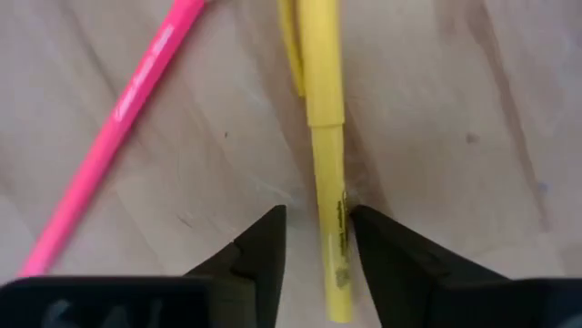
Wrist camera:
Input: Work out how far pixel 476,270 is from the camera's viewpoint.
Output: 6.0 cm
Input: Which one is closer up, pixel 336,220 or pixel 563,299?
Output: Pixel 563,299
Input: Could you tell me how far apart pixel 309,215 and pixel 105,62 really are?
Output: 9.4 cm
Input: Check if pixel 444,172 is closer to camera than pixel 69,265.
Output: Yep
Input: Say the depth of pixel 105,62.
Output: 10.7 cm
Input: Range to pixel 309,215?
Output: 11.3 cm
